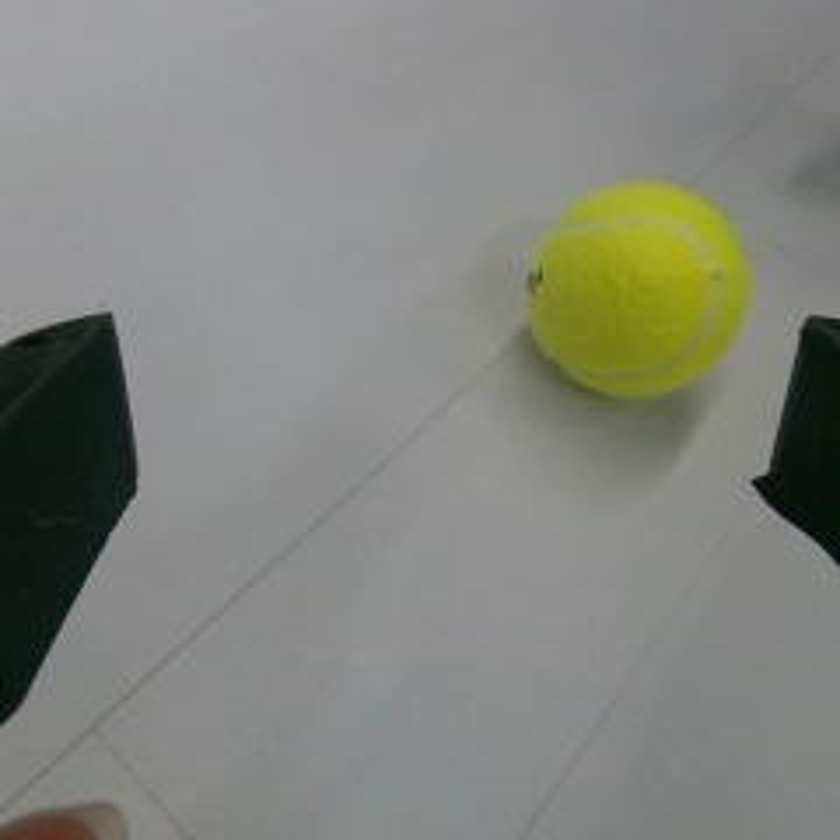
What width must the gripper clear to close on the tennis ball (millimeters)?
The tennis ball has a width of 62 mm.
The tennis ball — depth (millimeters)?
The tennis ball appears at a camera distance of 211 mm.
